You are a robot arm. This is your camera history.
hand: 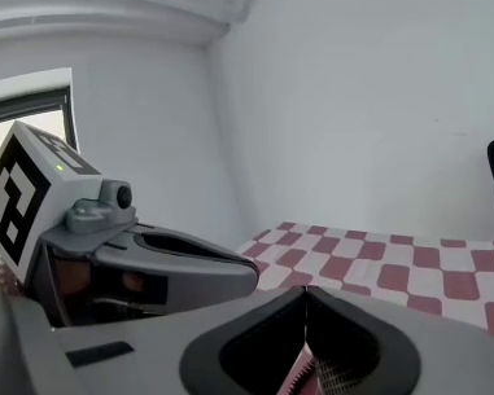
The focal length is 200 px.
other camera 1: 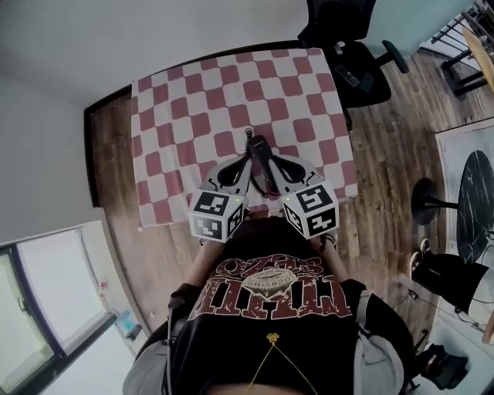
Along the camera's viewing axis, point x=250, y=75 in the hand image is 125.9 centimetres out.
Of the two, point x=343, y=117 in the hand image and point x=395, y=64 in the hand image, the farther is point x=343, y=117 in the hand image.
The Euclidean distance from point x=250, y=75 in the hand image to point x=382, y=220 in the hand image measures 130.0 centimetres.
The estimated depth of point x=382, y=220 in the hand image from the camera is 93.0 centimetres.
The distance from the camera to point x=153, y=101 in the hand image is 128.5 centimetres.
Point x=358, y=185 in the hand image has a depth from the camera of 98.0 centimetres.
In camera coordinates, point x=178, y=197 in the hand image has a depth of 144.9 centimetres.
